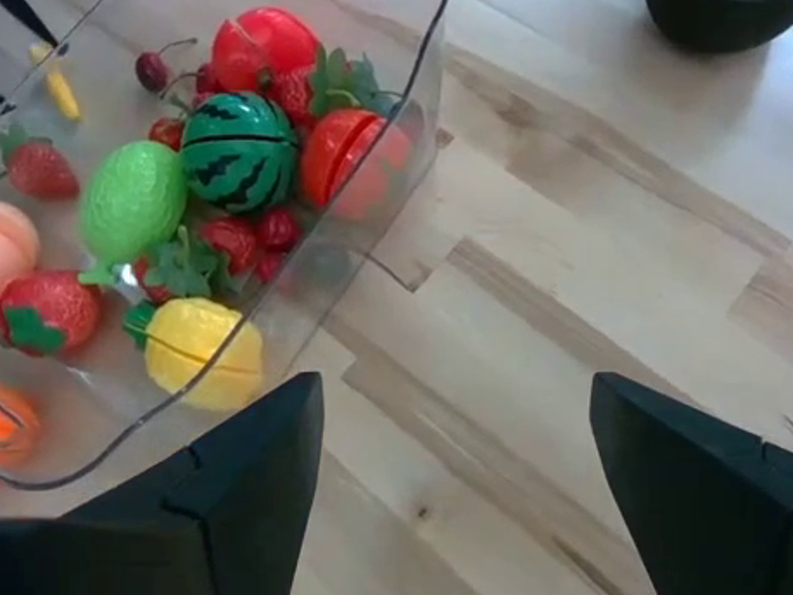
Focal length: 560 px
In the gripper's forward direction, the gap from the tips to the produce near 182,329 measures 13.5 cm.
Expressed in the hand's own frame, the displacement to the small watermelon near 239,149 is 9.9 cm to the left, 3.0 cm up and 18.5 cm forward.
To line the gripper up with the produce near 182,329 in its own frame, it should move 11.8 cm to the left and 4.4 cm down.
